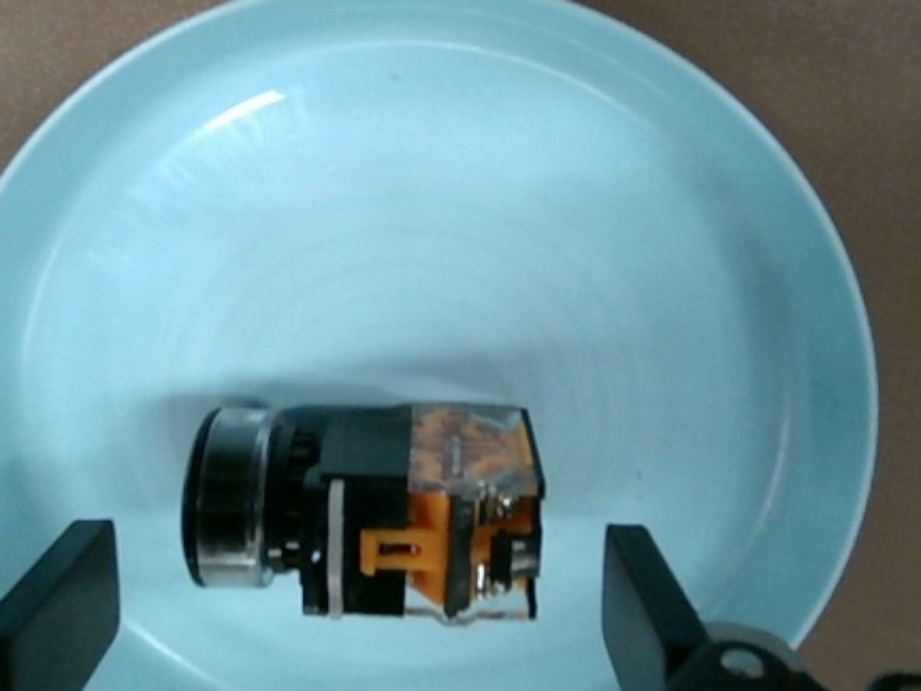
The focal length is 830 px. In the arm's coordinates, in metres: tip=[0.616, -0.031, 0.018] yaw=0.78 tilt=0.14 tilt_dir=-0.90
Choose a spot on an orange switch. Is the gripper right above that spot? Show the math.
Orange switch: at (374, 515)
Spot straight below the gripper: (360, 568)
Error right in the picture: about 0.004 m
Error up in the picture: about 0.018 m
Picture right, in the arm's axes = (cos(yaw), sin(yaw)) = (cos(0.78), sin(0.78)) = (0.711, 0.703)
Picture up, in the arm's axes = (-sin(yaw), cos(yaw)) = (-0.703, 0.711)
Move = error right * picture right + error up * picture up = 0.004 * (0.711, 0.703) + 0.018 * (-0.703, 0.711) = (-0.010, 0.016) m
Target = tip + move = (0.616, -0.031) + (-0.010, 0.016) = (0.606, -0.015) m
Length of the move = sqrt((-0.010)^2 + 0.016^2) = 0.019 m
Lined up (within 0.02 m)? 0.019 < 0.02, so yes
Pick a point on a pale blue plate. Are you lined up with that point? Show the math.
Pale blue plate: at (109, 227)
Spot straight below the gripper: (360, 568)
Error right in the picture: about -0.049 m
Error up in the picture: about 0.067 m
Picture right, in the arm's axes = (cos(yaw), sin(yaw)) = (cos(0.78), sin(0.78)) = (0.711, 0.703)
Picture up, in the arm's axes = (-sin(yaw), cos(yaw)) = (-0.703, 0.711)
Move = error right * picture right + error up * picture up = -0.049 * (0.711, 0.703) + 0.067 * (-0.703, 0.711) = (-0.082, 0.013) m
Target = tip + move = (0.616, -0.031) + (-0.082, 0.013) = (0.534, -0.018) m
Length of the move = sqrt((-0.082)^2 + 0.013^2) = 0.083 m
Lined up (within 0.02 m)? 0.083 >= 0.02, so no
